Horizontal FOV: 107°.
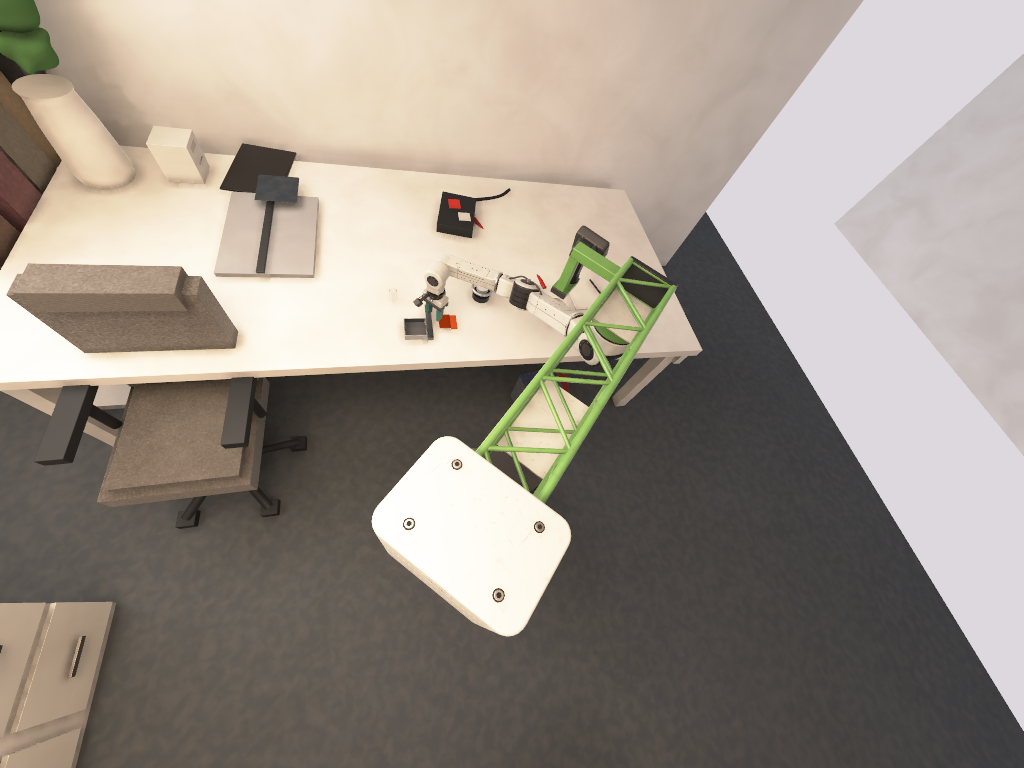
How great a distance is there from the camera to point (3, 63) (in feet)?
4.73

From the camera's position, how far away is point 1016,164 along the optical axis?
3126mm

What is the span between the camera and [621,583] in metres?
2.01

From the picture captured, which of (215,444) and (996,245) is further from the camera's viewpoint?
(996,245)

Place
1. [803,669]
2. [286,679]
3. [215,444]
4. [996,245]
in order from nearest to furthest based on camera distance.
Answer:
[215,444]
[286,679]
[803,669]
[996,245]

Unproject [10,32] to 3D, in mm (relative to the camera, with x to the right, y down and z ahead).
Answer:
(-1556, -1091, 1182)

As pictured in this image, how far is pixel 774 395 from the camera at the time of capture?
2907 mm

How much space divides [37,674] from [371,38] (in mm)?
2622

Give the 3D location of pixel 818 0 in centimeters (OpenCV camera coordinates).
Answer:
(148.8, -186.1, 184.8)

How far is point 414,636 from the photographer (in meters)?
1.71

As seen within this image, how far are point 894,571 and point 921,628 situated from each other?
302 mm

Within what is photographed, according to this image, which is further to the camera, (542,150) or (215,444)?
(542,150)

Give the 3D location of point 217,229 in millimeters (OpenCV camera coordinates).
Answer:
(-1273, -668, 1645)

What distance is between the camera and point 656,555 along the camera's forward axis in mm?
2120

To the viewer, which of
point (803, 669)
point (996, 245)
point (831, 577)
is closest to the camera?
point (803, 669)

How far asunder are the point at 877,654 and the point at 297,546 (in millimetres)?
3143

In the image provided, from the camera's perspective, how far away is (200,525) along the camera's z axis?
1.74 metres

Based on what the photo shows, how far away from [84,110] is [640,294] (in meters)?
2.16

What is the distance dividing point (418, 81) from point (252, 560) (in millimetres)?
2370

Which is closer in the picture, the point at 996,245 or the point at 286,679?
the point at 286,679

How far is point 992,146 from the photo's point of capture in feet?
10.64

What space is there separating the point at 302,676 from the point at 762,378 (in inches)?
133.13

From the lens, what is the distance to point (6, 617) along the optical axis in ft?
3.67
